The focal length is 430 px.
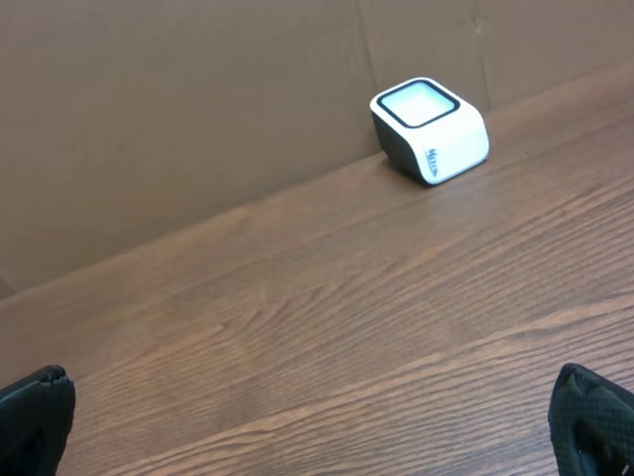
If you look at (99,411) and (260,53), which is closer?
(99,411)

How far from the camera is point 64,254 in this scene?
0.694 meters

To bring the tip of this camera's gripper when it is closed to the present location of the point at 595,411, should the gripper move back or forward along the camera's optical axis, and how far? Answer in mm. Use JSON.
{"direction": "back", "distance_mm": 26}

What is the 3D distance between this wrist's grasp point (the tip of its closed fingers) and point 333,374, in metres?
0.232

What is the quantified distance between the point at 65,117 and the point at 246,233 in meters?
0.304

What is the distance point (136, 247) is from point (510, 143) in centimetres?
53.1

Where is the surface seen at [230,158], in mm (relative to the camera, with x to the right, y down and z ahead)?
(-126, -116, 620)

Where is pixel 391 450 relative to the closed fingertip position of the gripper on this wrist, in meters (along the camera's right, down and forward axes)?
(0.049, 0.092, 0.161)

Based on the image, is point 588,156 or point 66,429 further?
point 588,156

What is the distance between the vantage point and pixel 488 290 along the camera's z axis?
1.106ft

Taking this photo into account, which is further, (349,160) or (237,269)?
(349,160)

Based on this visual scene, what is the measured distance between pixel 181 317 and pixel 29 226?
15.99 inches

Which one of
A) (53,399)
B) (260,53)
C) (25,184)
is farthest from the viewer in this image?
(25,184)

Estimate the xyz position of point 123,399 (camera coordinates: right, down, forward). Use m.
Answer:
(-0.168, 0.141, 0.364)

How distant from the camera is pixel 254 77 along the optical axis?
0.565 m

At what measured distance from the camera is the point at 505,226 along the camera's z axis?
396 mm

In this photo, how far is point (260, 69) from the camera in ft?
1.835

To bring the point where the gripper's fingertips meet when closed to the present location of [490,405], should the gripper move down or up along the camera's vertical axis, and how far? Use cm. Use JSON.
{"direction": "down", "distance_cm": 6.6}

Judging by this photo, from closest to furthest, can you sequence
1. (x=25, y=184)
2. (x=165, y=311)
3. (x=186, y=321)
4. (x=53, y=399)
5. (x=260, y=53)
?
1. (x=53, y=399)
2. (x=186, y=321)
3. (x=165, y=311)
4. (x=260, y=53)
5. (x=25, y=184)

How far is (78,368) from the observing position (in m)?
0.425

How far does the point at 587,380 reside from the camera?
7.5 cm

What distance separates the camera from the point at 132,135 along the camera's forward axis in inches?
23.41

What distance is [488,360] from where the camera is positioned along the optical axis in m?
0.286

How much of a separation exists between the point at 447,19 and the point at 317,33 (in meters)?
0.165

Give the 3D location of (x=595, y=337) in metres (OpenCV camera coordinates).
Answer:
(0.175, 0.063, 0.275)

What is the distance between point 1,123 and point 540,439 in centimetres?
71.8

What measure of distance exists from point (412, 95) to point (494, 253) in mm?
241
